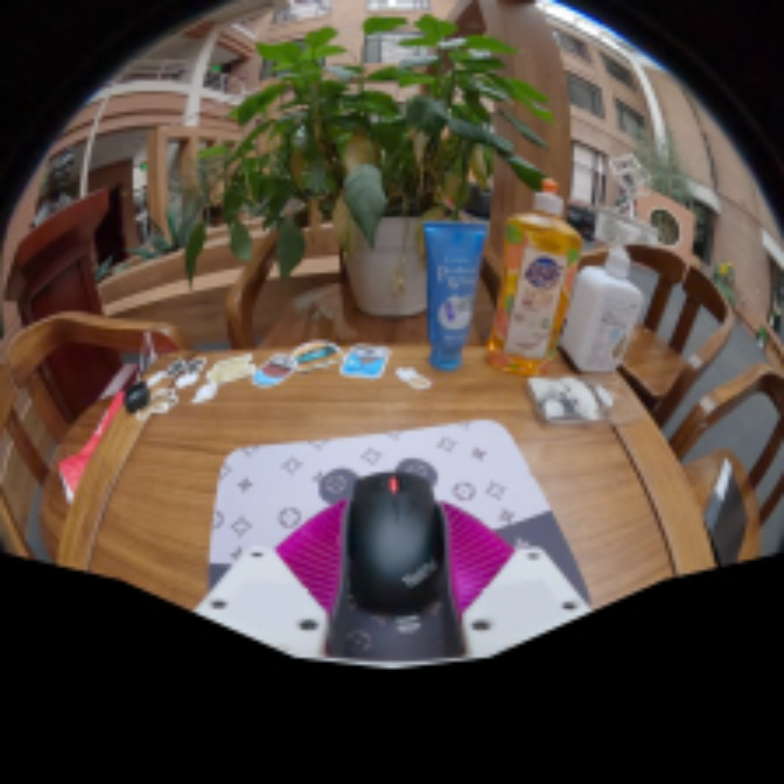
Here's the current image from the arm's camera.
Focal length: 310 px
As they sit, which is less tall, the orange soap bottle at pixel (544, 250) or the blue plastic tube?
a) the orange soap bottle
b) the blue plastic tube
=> b
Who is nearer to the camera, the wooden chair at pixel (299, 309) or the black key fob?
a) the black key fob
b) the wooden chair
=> a
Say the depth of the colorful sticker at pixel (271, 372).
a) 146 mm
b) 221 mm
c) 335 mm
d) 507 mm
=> c
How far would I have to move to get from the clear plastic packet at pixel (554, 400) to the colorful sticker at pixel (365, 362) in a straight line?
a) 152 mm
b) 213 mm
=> b
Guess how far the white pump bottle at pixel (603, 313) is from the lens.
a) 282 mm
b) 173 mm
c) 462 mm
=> a
